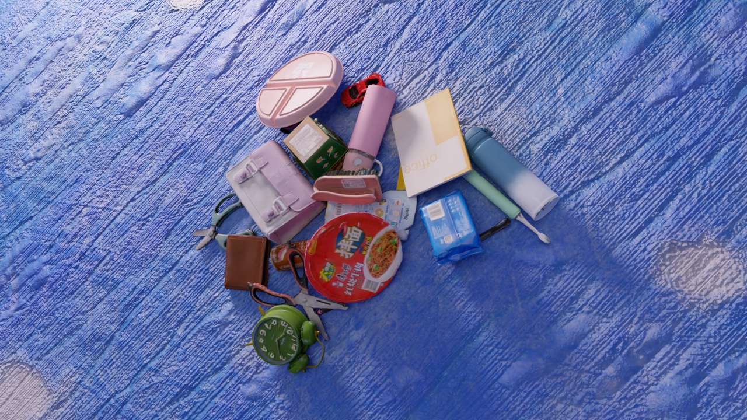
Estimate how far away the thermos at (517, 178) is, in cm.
103.8
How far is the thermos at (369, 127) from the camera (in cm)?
114.8
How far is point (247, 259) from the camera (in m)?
1.159
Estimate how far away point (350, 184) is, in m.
1.065
